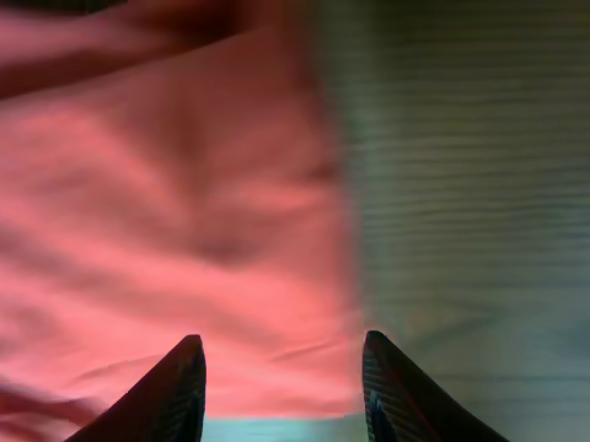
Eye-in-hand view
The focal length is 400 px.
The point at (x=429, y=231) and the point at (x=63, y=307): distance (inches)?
My estimate is 6.2 inches.
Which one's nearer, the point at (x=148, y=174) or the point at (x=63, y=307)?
Looks like the point at (x=148, y=174).
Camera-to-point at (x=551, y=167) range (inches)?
Roughly 5.9 inches.
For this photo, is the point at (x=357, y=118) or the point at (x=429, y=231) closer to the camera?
That would be the point at (x=357, y=118).
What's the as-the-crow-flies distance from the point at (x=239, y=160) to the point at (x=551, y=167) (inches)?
4.5 inches or so.
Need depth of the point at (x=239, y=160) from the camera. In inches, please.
It's 5.4 inches away.
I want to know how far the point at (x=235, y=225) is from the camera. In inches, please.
About 6.0 inches.
